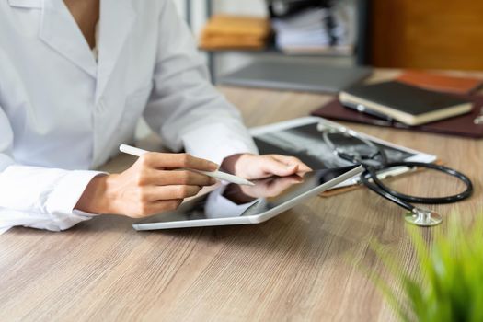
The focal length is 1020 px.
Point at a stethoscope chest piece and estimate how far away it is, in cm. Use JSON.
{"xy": [423, 217], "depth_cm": 115.7}
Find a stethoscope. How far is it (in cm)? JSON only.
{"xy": [382, 164], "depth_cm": 128.4}
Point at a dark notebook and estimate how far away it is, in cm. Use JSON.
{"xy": [403, 102], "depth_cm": 151.4}
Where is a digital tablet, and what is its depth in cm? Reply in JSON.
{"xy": [248, 201], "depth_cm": 114.2}
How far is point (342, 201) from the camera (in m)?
1.221
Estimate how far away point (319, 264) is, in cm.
107.8
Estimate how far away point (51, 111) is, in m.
1.280
